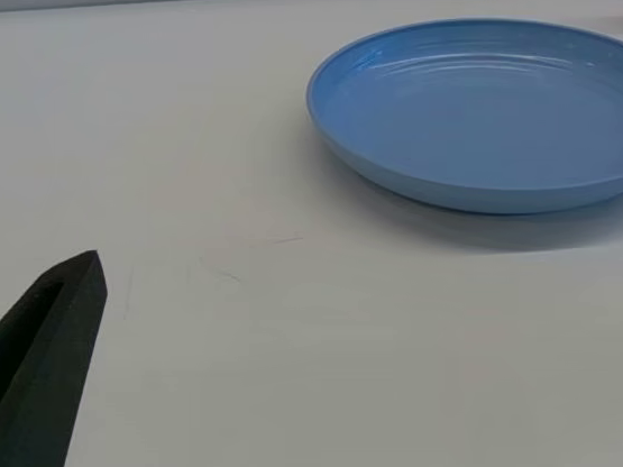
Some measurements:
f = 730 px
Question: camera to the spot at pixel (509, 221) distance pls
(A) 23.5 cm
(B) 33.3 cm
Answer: (B) 33.3 cm

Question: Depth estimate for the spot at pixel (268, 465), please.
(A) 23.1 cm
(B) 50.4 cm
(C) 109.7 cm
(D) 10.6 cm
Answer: (A) 23.1 cm

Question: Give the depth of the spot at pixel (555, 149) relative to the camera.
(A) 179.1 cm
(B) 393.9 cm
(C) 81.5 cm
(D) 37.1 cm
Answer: (D) 37.1 cm

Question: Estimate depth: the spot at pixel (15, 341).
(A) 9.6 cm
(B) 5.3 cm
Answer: (A) 9.6 cm

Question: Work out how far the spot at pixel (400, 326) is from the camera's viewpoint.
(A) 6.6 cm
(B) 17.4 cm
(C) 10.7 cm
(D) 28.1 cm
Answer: (D) 28.1 cm

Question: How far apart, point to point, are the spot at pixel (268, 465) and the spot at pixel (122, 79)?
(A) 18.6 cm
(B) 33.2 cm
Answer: (B) 33.2 cm

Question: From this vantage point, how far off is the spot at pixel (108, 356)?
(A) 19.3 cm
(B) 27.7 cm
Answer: (B) 27.7 cm

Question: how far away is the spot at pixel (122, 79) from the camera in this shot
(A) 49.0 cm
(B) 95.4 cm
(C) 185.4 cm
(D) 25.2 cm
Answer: (A) 49.0 cm

